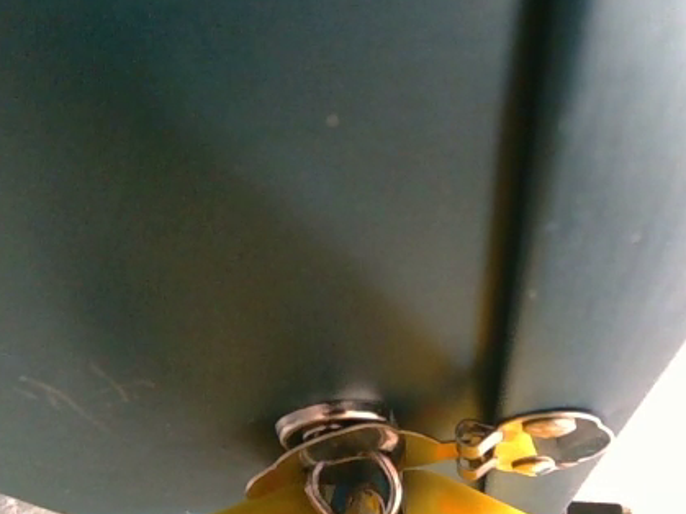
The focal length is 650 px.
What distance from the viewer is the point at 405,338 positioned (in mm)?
66

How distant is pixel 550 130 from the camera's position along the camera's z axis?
4.7cm

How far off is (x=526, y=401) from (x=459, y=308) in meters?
0.020

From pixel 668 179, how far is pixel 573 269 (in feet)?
0.039

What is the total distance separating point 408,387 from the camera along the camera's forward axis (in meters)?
0.072

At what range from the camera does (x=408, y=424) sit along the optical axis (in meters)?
0.079

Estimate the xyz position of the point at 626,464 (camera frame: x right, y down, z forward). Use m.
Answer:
(0.250, 0.183, 0.557)

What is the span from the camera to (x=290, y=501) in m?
0.082

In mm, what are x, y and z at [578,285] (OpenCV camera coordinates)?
(22, 3, 60)

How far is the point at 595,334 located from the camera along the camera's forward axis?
6.6cm

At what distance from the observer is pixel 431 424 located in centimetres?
7.9

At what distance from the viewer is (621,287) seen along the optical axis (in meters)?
0.060

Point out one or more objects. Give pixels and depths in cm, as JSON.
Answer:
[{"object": "round metal fitting", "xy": [334, 426], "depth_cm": 7.4}]
